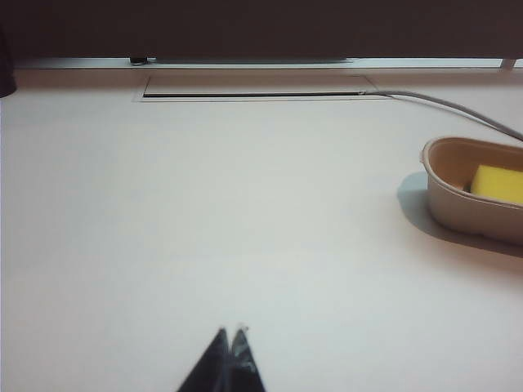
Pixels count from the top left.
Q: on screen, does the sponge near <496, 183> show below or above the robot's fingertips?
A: above
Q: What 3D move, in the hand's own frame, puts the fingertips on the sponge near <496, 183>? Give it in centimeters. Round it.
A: right: 21, down: 7, forward: 23
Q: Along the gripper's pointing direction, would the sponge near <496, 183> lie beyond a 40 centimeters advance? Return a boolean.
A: false
